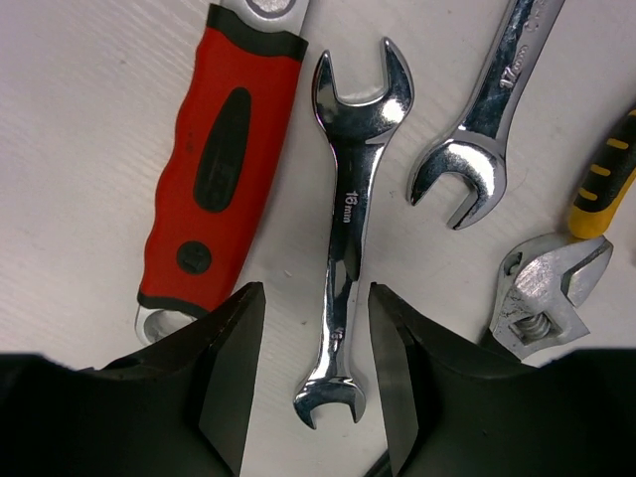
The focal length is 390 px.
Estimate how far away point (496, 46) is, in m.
0.121
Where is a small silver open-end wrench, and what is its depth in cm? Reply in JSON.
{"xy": [349, 229], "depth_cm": 14.6}
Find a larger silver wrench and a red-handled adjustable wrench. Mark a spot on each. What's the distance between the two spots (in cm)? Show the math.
Larger silver wrench: at (481, 129), depth ≈ 13.2 cm
Red-handled adjustable wrench: at (218, 158), depth ≈ 12.2 cm
Gap across the image ≈ 8.8 cm
Depth gap = 13.2 - 12.2 = 1.0 cm
Straight-line distance = sqrt(gap across the image^2 + depth gap^2) = sqrt(8.8^2 + 1.0^2) = 8.9 cm
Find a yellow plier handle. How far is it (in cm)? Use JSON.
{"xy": [605, 179], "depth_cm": 13.2}
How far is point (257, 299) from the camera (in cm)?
13.8
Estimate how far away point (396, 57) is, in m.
0.121
